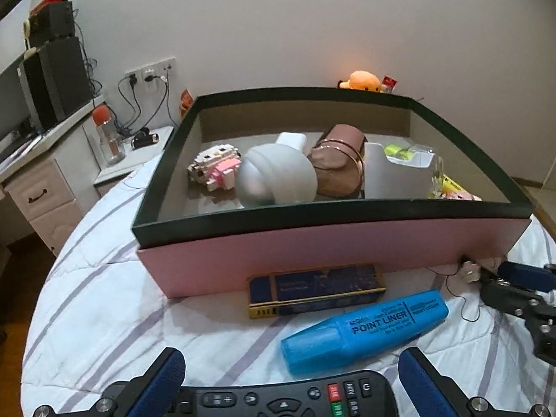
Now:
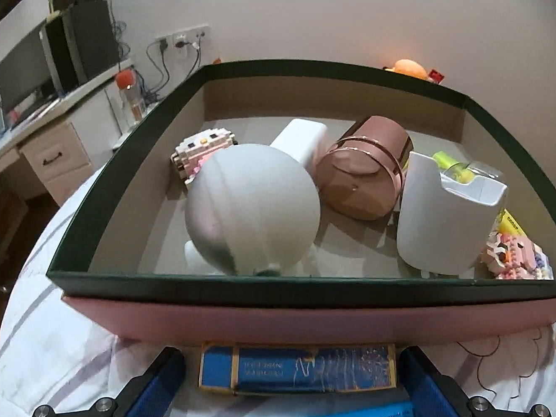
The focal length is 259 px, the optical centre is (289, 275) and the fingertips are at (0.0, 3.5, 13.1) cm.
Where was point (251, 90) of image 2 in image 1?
[238, 115]
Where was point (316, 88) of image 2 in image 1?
[290, 108]
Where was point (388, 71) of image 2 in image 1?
[345, 88]
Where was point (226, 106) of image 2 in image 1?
[218, 130]
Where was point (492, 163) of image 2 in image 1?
[431, 144]
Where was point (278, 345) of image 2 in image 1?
[300, 270]
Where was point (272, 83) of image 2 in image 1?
[255, 107]
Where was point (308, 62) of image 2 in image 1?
[282, 88]
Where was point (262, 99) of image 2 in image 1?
[248, 121]
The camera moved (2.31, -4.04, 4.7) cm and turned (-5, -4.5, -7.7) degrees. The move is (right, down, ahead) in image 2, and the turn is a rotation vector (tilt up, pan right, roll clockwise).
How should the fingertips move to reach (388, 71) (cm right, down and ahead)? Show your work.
Same point in image 1: (345, 88)
Lens distortion: too large to triangulate
Estimated depth: about 17.8 cm
Right of the camera: about 9.6 cm
Down from the camera: about -19.6 cm
Offset = (right, down, depth) - fingertips = (9.6, -19.6, 17.8) - (0.0, 3.5, 13.1) = (9.6, -23.1, 4.7) cm
Is that point where the fingertips would close? no
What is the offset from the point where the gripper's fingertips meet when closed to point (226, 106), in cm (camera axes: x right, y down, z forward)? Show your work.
Same point in image 1: (218, 130)
Lens distortion: too large to triangulate
Estimated depth: about 20.7 cm
Right of the camera: about -6.1 cm
Down from the camera: about -16.3 cm
Offset = (right, down, depth) - fingertips = (-6.1, -16.3, 20.7) - (0.0, 3.5, 13.1) = (-6.1, -19.8, 7.6) cm
Is that point where the fingertips would close? no
